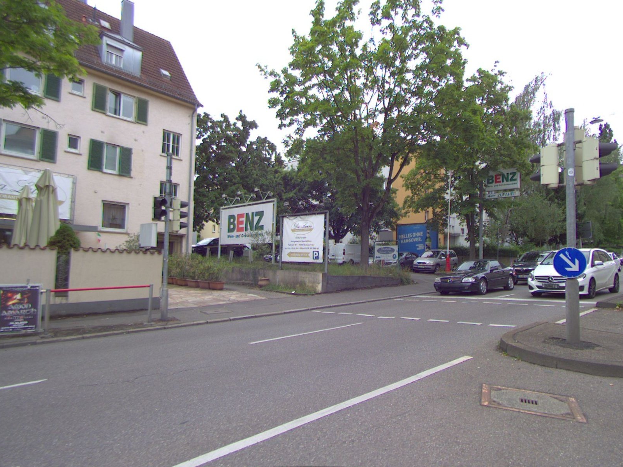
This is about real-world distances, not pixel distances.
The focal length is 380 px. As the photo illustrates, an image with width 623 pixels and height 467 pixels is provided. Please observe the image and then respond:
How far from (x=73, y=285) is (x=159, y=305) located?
241cm

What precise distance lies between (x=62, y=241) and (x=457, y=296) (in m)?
12.0

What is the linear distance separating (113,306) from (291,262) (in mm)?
8063

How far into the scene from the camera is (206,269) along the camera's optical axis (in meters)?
16.1

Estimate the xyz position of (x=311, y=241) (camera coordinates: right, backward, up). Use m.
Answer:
(-0.02, -15.74, -0.29)

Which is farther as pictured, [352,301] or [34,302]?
[352,301]

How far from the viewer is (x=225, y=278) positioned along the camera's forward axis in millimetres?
19598

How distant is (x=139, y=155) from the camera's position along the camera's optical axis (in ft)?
69.8

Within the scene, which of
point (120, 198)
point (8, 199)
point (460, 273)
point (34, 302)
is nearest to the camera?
point (34, 302)

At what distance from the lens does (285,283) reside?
52.8 ft

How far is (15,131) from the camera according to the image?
17.6 metres

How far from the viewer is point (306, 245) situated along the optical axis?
15.9 metres

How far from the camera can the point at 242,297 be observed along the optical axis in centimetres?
1310

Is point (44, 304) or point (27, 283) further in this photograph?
point (44, 304)

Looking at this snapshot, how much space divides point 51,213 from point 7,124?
908cm

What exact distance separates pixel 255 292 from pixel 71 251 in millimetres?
6176

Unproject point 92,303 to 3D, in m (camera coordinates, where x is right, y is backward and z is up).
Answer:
(-5.87, -10.26, -1.81)

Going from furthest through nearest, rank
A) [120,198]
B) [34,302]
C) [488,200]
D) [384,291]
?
[488,200] → [120,198] → [384,291] → [34,302]

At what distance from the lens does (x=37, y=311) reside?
26.0ft

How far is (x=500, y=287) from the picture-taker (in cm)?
1603

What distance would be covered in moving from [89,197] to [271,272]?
408 inches

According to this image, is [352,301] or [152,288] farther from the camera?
[352,301]

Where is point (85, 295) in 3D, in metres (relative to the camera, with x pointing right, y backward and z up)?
(-5.98, -10.17, -1.58)
